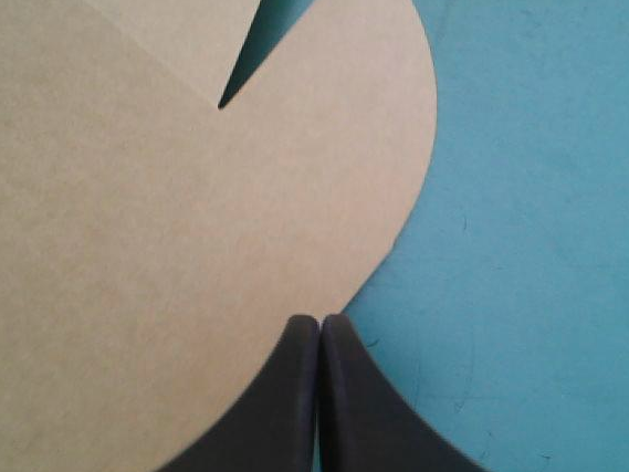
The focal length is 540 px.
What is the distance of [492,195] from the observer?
0.26m

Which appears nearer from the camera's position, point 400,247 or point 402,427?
point 402,427

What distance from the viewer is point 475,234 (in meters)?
0.26

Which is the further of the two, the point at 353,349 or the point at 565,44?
the point at 565,44

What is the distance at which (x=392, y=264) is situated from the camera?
0.847 ft

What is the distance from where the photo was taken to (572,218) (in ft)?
0.85

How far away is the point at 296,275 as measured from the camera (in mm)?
251

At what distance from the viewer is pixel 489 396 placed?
0.813 ft

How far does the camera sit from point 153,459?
0.23m

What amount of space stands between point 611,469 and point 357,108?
19.6 centimetres

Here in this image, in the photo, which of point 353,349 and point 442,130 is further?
point 442,130

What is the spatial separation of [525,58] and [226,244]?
17.4cm

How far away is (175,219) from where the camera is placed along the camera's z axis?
9.96 inches

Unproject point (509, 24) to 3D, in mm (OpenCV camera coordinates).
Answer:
(98, -107, 273)

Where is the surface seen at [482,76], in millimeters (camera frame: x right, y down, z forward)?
(84, -79, 270)

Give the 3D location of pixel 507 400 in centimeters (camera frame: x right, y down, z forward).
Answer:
(8.5, 7.3, 24.7)

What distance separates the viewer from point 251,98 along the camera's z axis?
10.51 inches

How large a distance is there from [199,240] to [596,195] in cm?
18.7

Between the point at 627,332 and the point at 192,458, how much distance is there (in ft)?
0.78

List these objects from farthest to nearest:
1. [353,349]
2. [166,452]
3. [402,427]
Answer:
[166,452] > [353,349] > [402,427]

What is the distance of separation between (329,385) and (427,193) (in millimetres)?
183

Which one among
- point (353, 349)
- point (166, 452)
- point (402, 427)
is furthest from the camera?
point (166, 452)

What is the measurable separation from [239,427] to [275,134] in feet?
0.66
